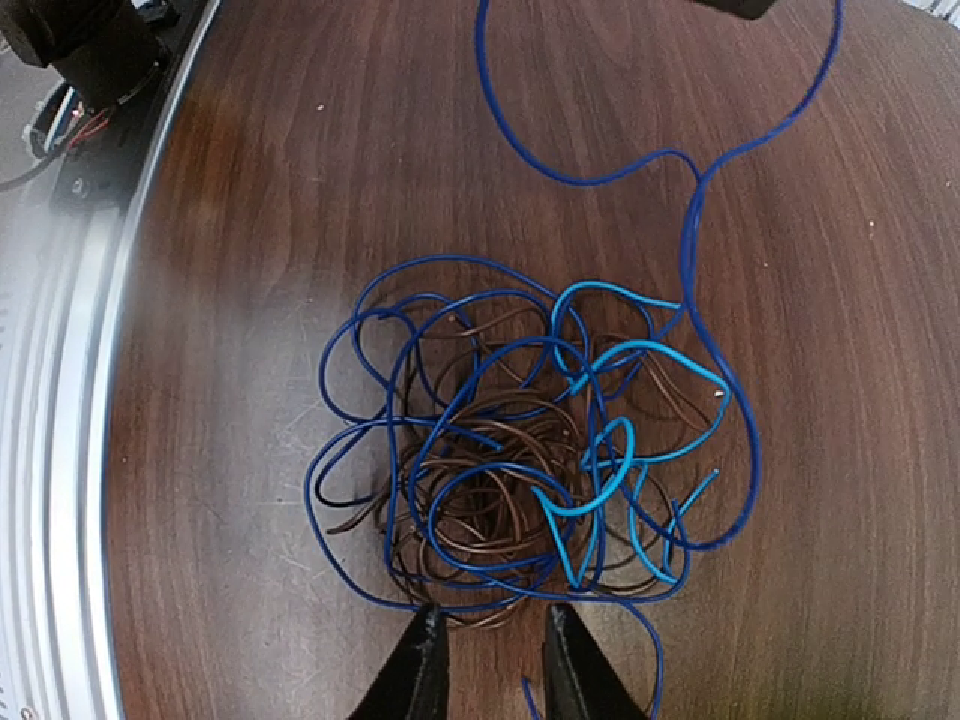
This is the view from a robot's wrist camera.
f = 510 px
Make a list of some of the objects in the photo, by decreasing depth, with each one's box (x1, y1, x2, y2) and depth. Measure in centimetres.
1. dark blue cable: [304, 0, 844, 720], 20.9 cm
2. brown cable: [327, 306, 710, 627], 19.1 cm

